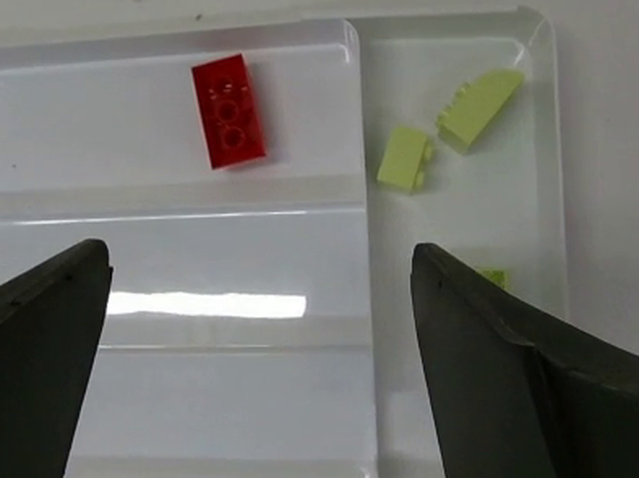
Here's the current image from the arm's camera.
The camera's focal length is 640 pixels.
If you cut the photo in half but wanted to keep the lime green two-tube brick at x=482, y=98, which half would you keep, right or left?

Right

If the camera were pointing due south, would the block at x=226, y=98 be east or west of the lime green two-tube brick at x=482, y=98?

East

